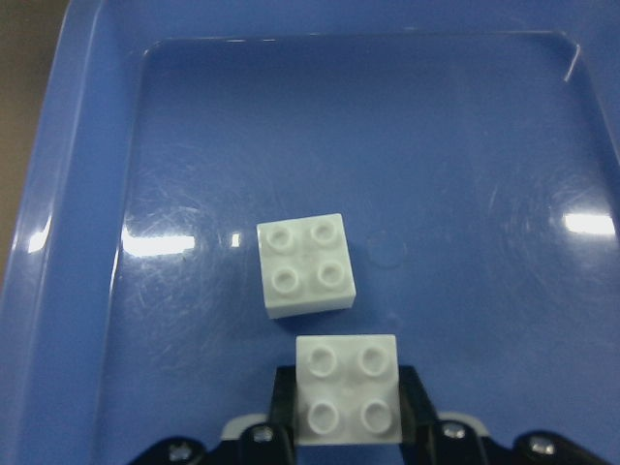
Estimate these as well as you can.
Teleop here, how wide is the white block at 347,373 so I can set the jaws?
0.030 m
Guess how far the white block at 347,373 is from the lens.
Roughly 0.137 m.
